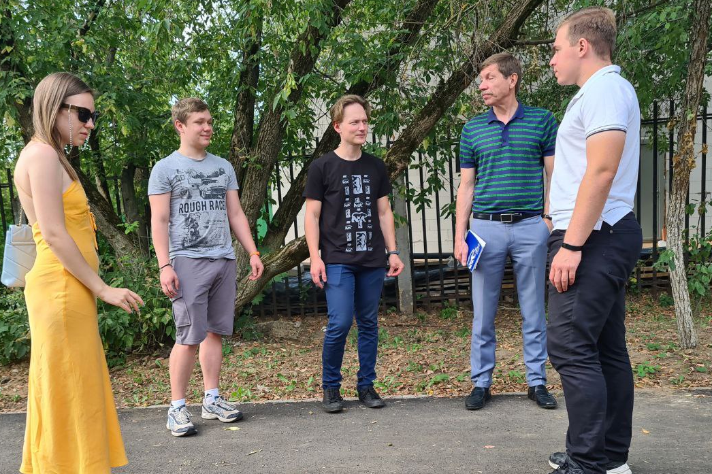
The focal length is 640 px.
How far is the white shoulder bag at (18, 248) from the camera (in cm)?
303.1
